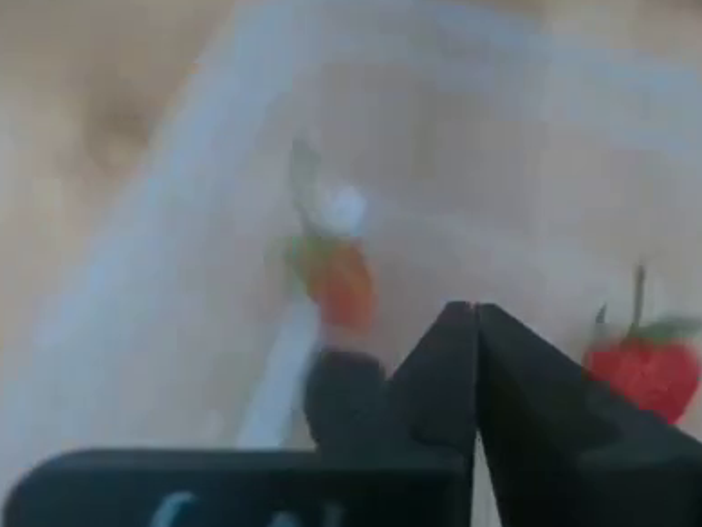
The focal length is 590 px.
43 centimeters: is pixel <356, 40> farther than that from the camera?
Nope.
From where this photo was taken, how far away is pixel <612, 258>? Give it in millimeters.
~200 millimeters.
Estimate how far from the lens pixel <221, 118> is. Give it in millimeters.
~217 millimeters.
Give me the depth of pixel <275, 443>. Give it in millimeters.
~168 millimeters.
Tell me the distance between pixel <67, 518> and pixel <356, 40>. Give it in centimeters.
~23.0 centimeters.
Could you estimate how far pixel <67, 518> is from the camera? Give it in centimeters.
~3.6 centimeters.
